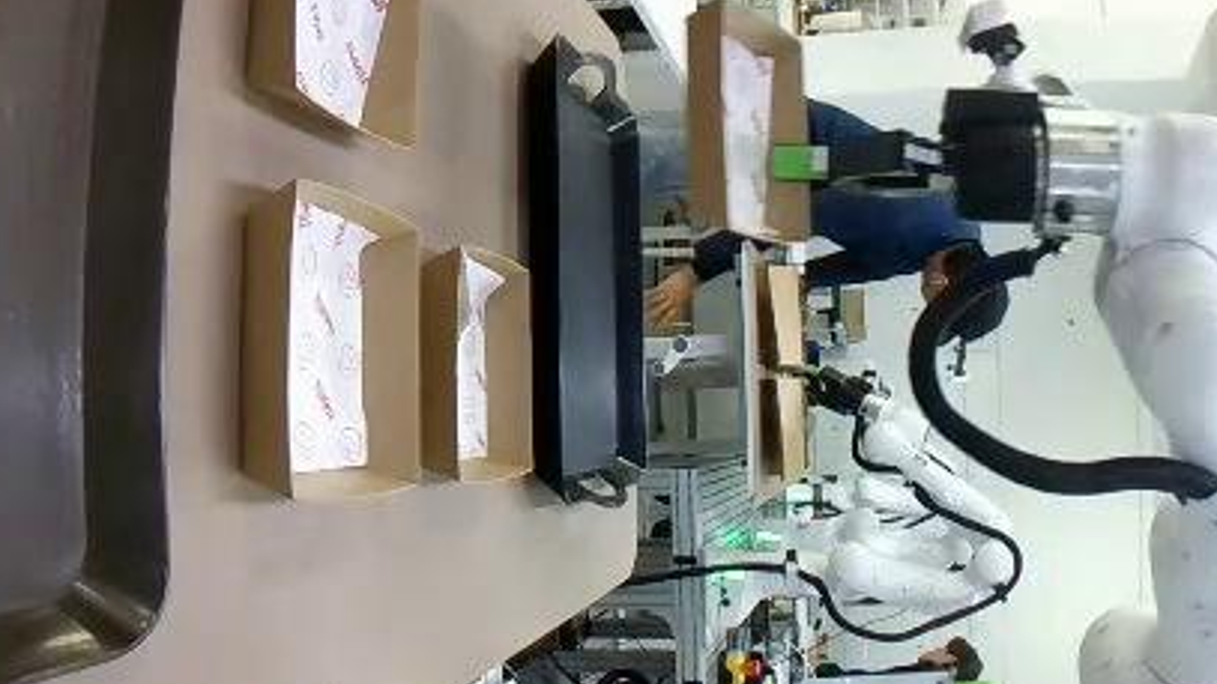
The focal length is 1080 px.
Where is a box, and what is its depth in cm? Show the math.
Pixel: (390, 264)
Edge pixels: (331, 189), (331, 497)
Size in the image = 497 − 189 = 308 px
Physical size ≈ 15.7 cm
Distance from the camera = focal length × physical size / size in the image = 1080 × 15.7 / 308 = 55.1 cm
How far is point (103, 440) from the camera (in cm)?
35.9
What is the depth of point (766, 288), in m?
2.65
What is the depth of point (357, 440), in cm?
56.9
